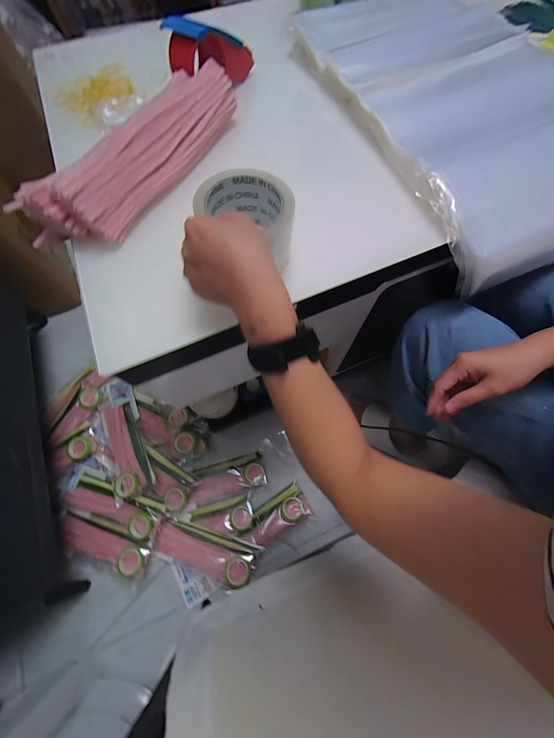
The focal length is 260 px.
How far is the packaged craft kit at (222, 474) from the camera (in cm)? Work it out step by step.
Endpoints: (190, 492), (262, 471)
Real size ≈ 20.1 cm
Size in the image = √((262 - 190)² + (492 - 471)²) = 75 px
Depth = focal length · real size / size in the image = 260 · 20.1 / 75 = 69.7 cm
